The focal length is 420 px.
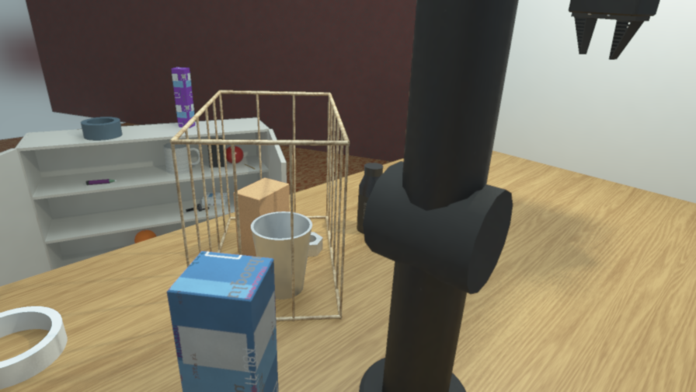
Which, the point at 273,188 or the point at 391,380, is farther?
the point at 273,188

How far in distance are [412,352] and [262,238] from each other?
237 millimetres

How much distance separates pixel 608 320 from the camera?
51.8 cm

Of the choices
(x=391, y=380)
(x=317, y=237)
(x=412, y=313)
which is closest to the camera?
(x=412, y=313)

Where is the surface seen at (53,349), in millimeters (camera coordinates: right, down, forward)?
(-296, 154, 423)

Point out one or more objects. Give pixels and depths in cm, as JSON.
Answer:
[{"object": "cup", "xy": [283, 248], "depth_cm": 49.1}]

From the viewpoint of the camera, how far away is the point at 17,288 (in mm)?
529

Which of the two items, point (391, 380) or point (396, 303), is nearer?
point (396, 303)

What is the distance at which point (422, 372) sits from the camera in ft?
1.05

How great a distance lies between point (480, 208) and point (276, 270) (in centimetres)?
31.3

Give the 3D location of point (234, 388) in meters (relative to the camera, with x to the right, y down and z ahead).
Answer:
(-0.064, 0.109, 0.238)

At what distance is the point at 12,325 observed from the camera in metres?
0.46

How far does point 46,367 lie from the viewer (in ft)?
1.37

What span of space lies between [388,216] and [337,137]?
0.26m

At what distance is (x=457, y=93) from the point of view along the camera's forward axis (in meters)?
0.23

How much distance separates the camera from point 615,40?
0.56 meters

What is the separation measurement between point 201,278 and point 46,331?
0.36m

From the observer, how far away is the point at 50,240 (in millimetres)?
1324
